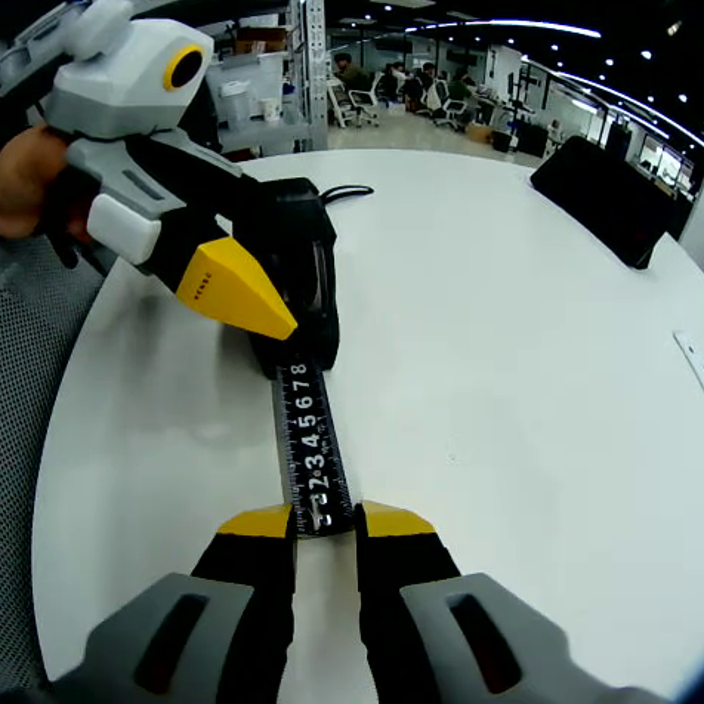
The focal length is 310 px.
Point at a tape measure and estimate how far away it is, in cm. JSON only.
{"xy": [315, 482], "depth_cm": 11.8}
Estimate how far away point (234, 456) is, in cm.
14.2
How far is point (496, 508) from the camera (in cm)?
11.8
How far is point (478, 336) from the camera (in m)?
0.180
